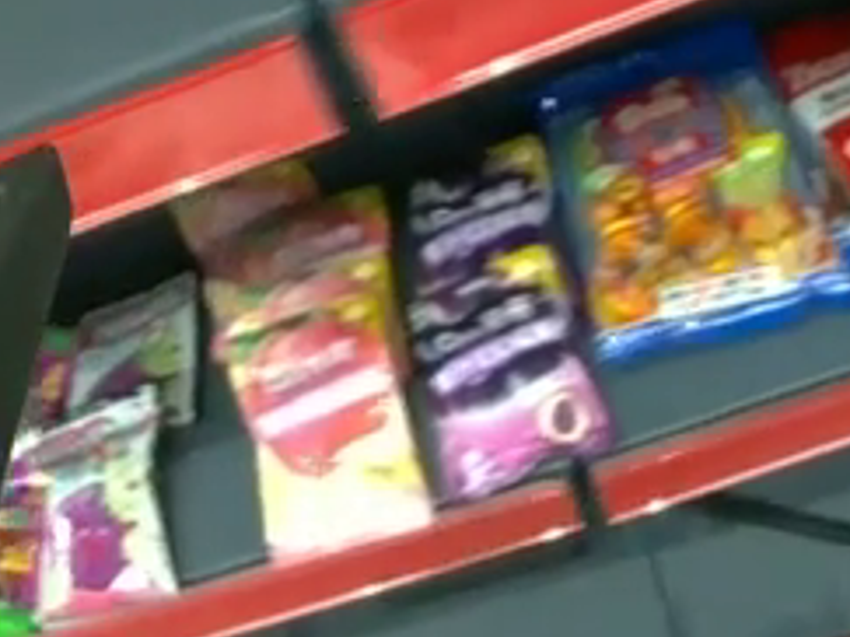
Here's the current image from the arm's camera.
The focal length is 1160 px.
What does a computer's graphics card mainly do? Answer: It processes and renders the images shown on the screen.
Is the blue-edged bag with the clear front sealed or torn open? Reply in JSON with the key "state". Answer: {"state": "sealed"}
What's the small packs at 505,295's width in inches? Answer: about 4.8 in
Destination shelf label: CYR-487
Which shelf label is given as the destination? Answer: CYR-487
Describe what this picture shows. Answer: A blurry, tilted view of a dark store shelf with red edges, holding several colourful bags that look like sweets or snacks.
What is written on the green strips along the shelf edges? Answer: The strips along the shelf edges are red, not green, and no readable writing can be seen on them.
